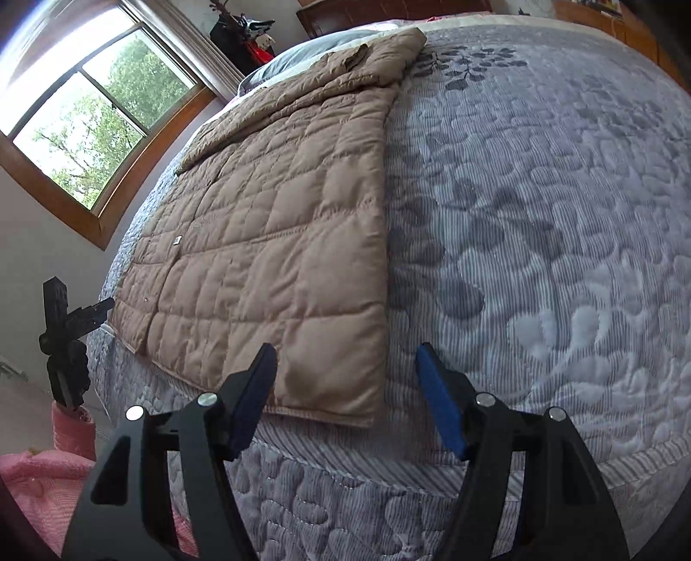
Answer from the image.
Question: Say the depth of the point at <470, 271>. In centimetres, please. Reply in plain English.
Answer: Relative to the camera, the point at <470, 271> sits at a depth of 12.9 cm.

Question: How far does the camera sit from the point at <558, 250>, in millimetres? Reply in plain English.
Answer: The range from the camera to the point at <558, 250> is 107 mm.

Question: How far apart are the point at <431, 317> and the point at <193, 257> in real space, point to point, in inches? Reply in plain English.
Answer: In the real scene, the point at <431, 317> and the point at <193, 257> are separated by 9.1 in, point to point.

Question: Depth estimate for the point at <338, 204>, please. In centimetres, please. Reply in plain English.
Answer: In this image, the depth of the point at <338, 204> is roughly 16.2 cm.

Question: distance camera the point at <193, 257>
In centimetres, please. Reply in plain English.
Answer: The estimated depth of the point at <193, 257> from the camera is 23.7 cm.

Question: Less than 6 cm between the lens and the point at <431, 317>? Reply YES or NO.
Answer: NO

